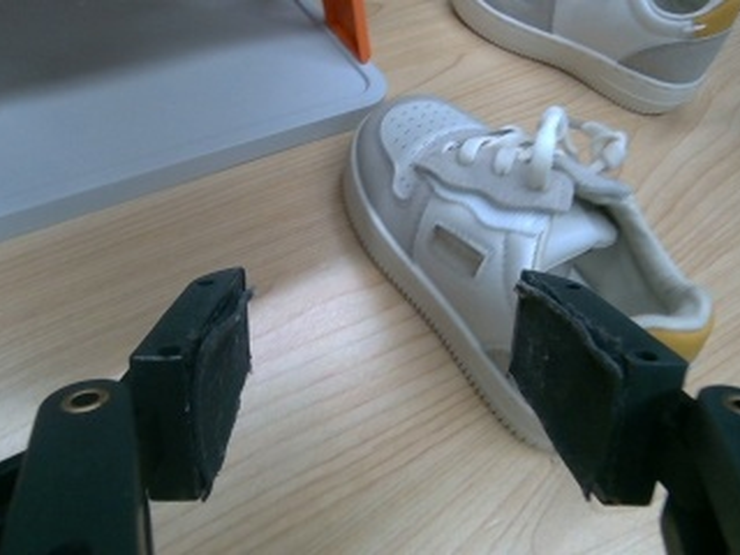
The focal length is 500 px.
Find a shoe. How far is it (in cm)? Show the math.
Position in the image: (482, 204)
Edges: (419, 306), (616, 180)
Apparent size = √((616 - 419)² + (306 - 180)²) = 234 px
Real size ≈ 7.9 cm
Depth = focal length · real size / apparent size = 500 · 7.9 / 234 = 16.9 cm
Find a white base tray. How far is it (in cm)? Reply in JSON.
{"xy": [35, 112], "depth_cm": 22.2}
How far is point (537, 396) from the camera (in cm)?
9.2
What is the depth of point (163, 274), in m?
0.20
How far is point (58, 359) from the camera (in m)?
0.17
